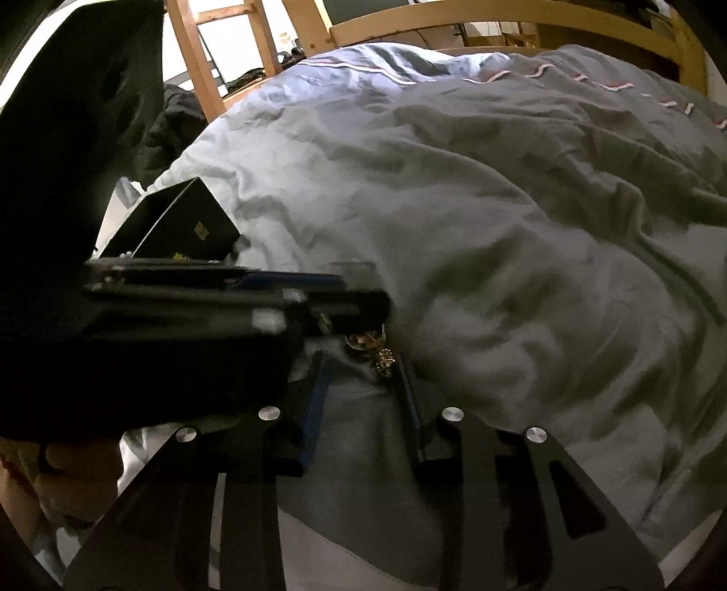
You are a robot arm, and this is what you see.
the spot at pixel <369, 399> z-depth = 10.6 centimetres.
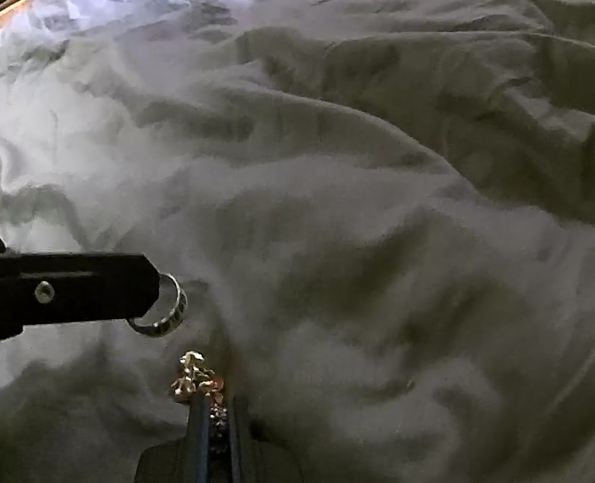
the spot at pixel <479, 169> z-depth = 16.2 centimetres.
